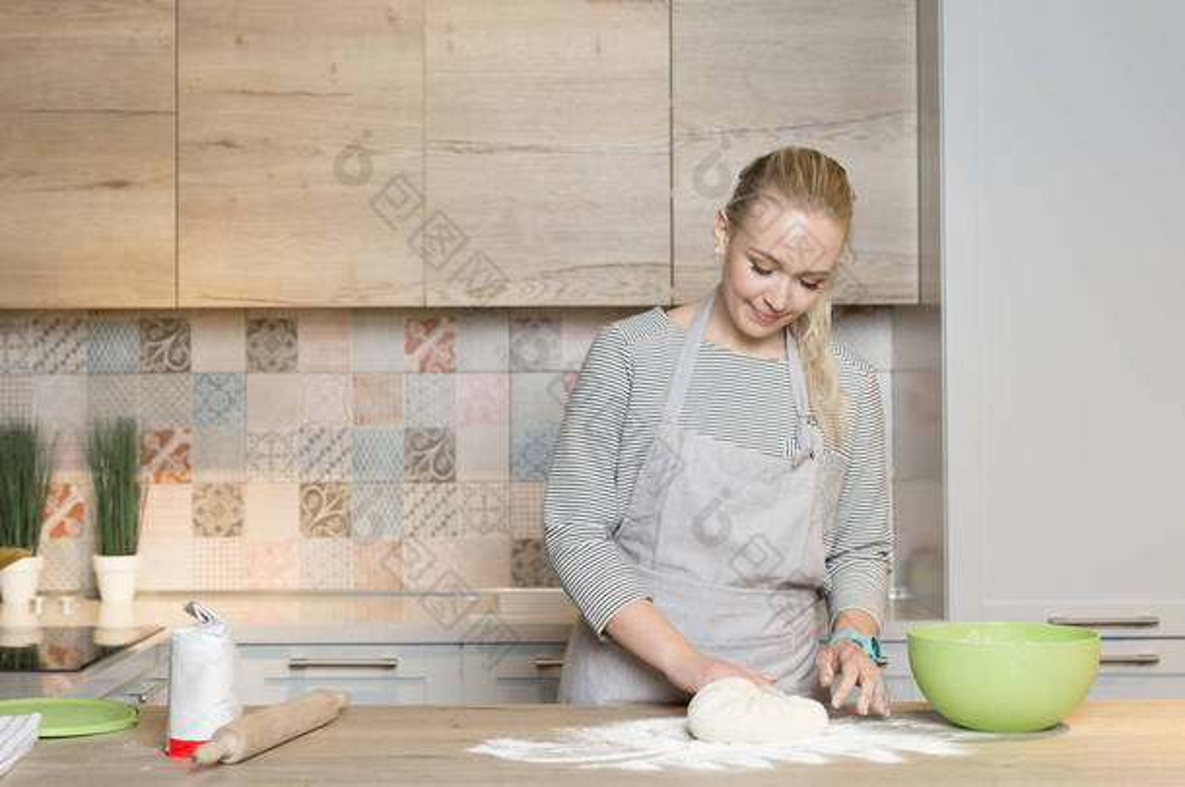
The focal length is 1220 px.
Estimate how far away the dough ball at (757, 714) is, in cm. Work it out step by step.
Edges: (686, 710), (828, 714)
True span: about 13.9 cm
Apparent span = sqrt((828 - 686)^2 + (714 - 710)^2) = 142 px
Depth = focal length * true span / apparent span = 1220 * 13.9 / 142 = 119.4 cm
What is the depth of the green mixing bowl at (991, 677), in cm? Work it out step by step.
Edges: (908, 665), (1099, 665)
True span: about 18.7 cm
Apparent span = 1099 - 908 = 191 px
Depth = focal length * true span / apparent span = 1220 * 18.7 / 191 = 119.4 cm
